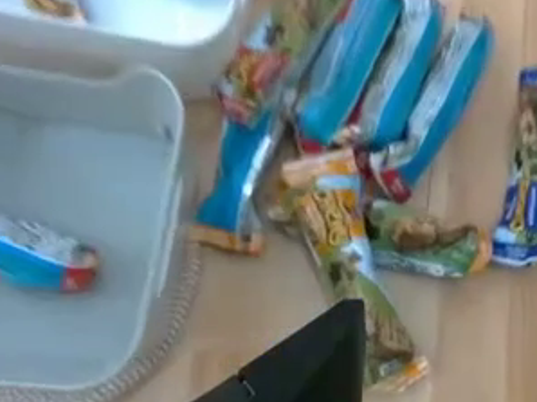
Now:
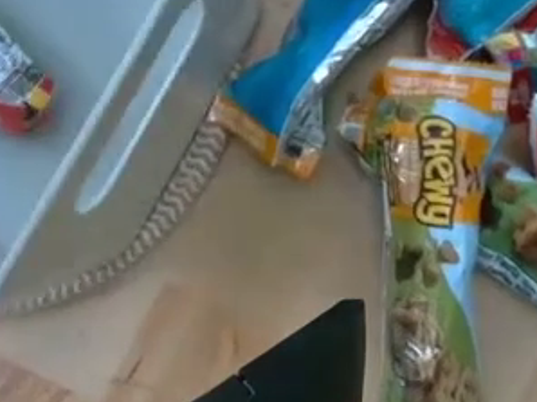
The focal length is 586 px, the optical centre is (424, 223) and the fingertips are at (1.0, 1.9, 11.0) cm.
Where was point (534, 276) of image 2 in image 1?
[413, 256]
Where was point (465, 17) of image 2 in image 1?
[316, 129]
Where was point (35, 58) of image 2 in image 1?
[78, 240]
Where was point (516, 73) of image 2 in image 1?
[355, 148]
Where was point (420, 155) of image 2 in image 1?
[319, 211]
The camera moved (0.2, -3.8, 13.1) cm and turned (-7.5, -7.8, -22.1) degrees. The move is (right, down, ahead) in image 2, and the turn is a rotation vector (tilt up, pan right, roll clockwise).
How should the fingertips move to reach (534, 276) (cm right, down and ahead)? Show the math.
Match in image 1: (413, 256)
Lens distortion: small
Without the rotation = (413, 256) rotated by (7.5, 7.8, 22.1) degrees = (494, 190)
Disparity in y = 190 - 276 = -86 px
Pixels from centre = 190 - 223 = -33 px
Depth = (focal length * move down - pixels from centre * move ahead) / disparity = (586 * (-3.8) - (-33) * 13.1) / (-86) = (-2226.8 - (-432.3)) / (-86) = -1794.5 / (-86) = 20.9 cm
Right of the camera = (x - centre x) * depth / focal length = (534 - 424) * 20.9 / 586 = 3.9 cm
Down from the camera = (y - centre y) * depth / focal length = (276 - 223) * 20.9 / 586 = 1.9 cm
Offset = (right, down, depth) - fingertips = (3.9, 1.9, 20.9) - (1.0, 1.9, 11.0) = (2.9, 0.0, 9.9) cm
Is that point where the fingertips would close? no
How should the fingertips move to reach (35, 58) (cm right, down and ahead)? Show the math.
Match in image 1: (78, 240)
Lens distortion: small
Without the rotation = (78, 240) rotated by (7.5, 7.8, 22.1) degrees = (203, 55)
Disparity in x = 203 - 35 = 168 px
Pixels from centre = 203 - 424 = -221 px
Depth = (focal length * move right - pixels from centre * move ahead) / disparity = (586 * 0.2 - (-221) * 13.1) / 168 = (117.2 - (-2895.1)) / 168 = 3012.3 / 168 = 17.9 cm
Right of the camera ≈ -12.0 cm
Down from the camera ≈ -5.1 cm
Offset = (right, down, depth) - fingertips = (-12.0, -5.1, 17.9) - (1.0, 1.9, 11.0) = (-13.0, -7.0, 6.9) cm
Is that point where the fingertips would close? no
